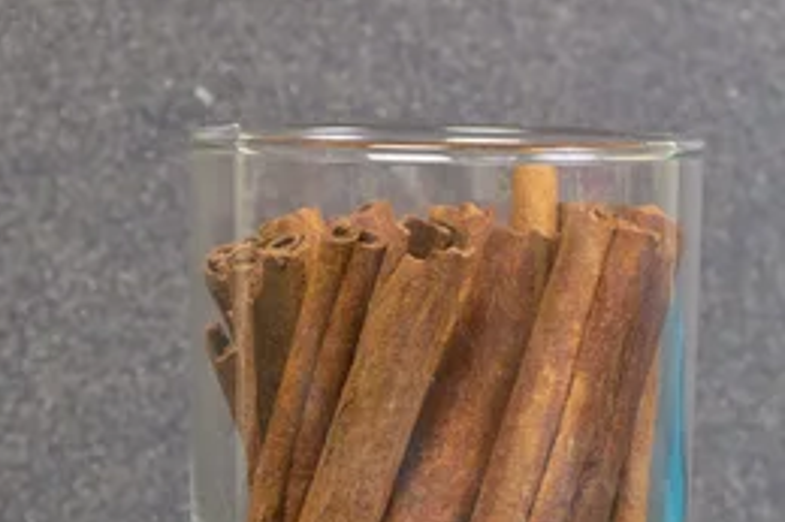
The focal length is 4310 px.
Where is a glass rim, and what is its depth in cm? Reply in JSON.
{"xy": [451, 143], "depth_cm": 69.8}
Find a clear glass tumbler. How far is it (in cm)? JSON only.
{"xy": [442, 436], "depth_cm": 68.7}
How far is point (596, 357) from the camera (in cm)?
69.2
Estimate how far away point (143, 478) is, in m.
0.86
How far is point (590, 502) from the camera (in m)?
0.69
